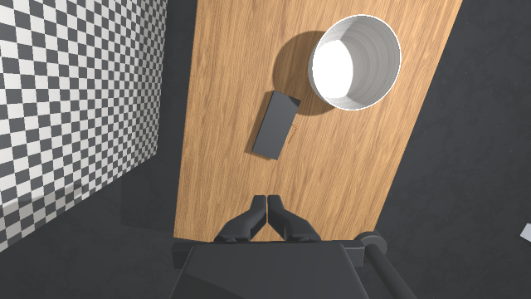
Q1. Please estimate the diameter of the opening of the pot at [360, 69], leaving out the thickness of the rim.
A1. About 149 millimetres

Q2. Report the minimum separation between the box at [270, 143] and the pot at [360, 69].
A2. About 32 millimetres

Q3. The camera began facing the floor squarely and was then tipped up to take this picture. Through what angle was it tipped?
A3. About 16 degrees

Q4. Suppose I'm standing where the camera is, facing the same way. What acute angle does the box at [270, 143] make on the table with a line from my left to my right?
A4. About 70 degrees

